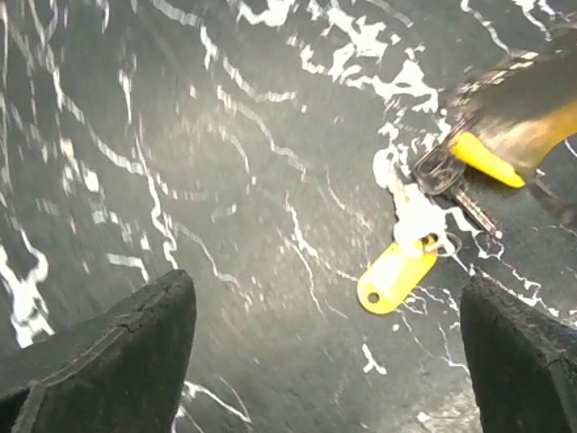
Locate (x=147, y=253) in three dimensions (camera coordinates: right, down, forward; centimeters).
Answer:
(-6.8, 1.8, 28.1)

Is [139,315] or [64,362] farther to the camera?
[139,315]

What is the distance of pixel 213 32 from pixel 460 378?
8.75 inches

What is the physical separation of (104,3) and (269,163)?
0.131 metres

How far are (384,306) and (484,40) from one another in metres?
0.163

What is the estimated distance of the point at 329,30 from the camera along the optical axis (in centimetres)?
31.5

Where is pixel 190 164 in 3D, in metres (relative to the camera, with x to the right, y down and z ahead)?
(-0.049, -0.026, 0.293)

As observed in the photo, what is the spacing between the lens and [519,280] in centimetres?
27.6

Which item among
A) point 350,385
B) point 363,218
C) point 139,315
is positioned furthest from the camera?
point 363,218

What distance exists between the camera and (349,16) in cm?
31.8

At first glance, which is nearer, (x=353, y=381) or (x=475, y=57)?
(x=353, y=381)

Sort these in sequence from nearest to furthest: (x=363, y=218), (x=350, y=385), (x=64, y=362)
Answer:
1. (x=64, y=362)
2. (x=350, y=385)
3. (x=363, y=218)

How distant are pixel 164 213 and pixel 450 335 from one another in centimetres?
15.2

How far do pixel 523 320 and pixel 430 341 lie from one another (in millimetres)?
170

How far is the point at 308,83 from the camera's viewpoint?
0.306 meters

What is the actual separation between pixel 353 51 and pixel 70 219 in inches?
6.76

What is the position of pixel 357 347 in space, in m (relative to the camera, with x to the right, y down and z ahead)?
(0.033, 0.062, 0.268)

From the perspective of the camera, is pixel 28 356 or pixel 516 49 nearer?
pixel 28 356

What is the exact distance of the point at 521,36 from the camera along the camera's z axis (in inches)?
12.39

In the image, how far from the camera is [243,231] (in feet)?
0.932

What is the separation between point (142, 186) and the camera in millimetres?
291

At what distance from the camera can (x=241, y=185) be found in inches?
11.43

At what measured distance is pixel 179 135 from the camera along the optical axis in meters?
0.298
